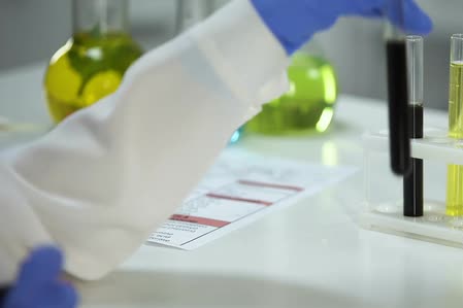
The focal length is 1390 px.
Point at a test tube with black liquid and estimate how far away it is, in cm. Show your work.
Pixel: (414, 127)
Opposite edges: (414, 215), (416, 36)
Apparent size = √((416 − 414)² + (215 − 36)²) = 179 px
Physical size ≈ 14.2 cm
Distance from the camera = focal length × physical size / apparent size = 1390 × 14.2 / 179 = 110.3 cm
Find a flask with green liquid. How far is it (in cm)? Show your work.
Pixel: (301, 98)
Opposite edges: (273, 134), (329, 62)
Apparent size = √((329 − 273)² + (134 − 62)²) = 91 px
Physical size ≈ 9.3 cm
Distance from the camera = focal length × physical size / apparent size = 1390 × 9.3 / 91 = 142.1 cm
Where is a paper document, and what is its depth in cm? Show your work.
Pixel: (241, 197)
Opposite edges: (149, 240), (355, 168)
Apparent size = √((355 − 149)² + (240 − 168)²) = 218 px
Physical size ≈ 19.5 cm
Distance from the camera = focal length × physical size / apparent size = 1390 × 19.5 / 218 = 124.3 cm
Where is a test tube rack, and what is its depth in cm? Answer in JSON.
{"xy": [434, 211], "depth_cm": 112.8}
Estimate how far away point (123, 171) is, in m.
0.960
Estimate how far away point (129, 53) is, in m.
1.381
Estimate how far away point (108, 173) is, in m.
0.961
